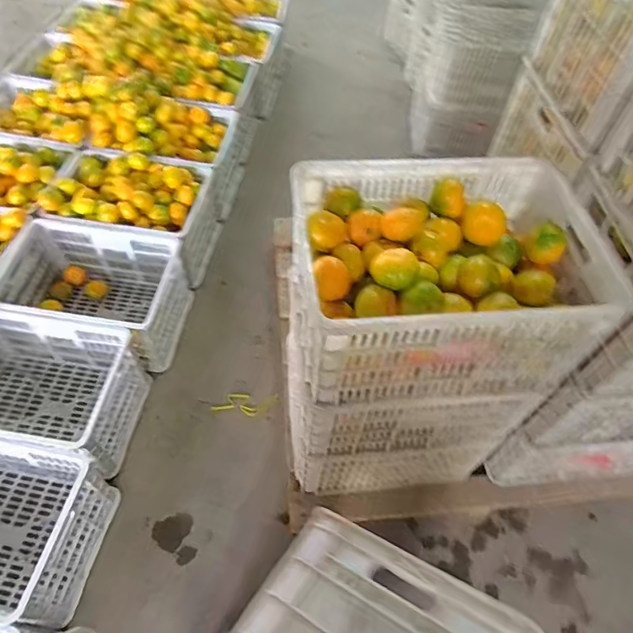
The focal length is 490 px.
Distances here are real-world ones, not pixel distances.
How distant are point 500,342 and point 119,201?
132.7 cm

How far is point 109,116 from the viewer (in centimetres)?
177.7

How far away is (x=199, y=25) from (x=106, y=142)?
83.2cm

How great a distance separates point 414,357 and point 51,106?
72.49 inches

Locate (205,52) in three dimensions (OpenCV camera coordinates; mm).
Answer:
(-478, -1137, 2110)

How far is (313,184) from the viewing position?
0.847 m

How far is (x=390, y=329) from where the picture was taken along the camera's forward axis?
0.686 metres

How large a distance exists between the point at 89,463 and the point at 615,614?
1.407 meters

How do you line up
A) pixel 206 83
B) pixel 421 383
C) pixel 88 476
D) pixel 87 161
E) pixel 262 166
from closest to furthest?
pixel 421 383 → pixel 88 476 → pixel 87 161 → pixel 206 83 → pixel 262 166

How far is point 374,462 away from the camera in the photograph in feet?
3.771

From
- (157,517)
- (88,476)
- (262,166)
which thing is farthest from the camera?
(262,166)

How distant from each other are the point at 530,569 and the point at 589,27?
1.300m

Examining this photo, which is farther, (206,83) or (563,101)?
(206,83)

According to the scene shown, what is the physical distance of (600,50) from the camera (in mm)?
847

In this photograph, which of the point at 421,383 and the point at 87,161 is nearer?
the point at 421,383

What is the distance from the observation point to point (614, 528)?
1.355m

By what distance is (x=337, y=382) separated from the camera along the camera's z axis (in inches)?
31.47

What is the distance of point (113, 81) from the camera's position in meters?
1.824

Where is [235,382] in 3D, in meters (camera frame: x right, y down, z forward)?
(-0.275, 0.225, 1.674)

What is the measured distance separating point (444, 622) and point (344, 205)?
0.647 m

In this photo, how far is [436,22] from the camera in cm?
214.8

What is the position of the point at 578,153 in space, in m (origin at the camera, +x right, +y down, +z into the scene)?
(0.487, -0.303, 0.905)

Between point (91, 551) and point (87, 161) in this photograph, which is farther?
point (87, 161)
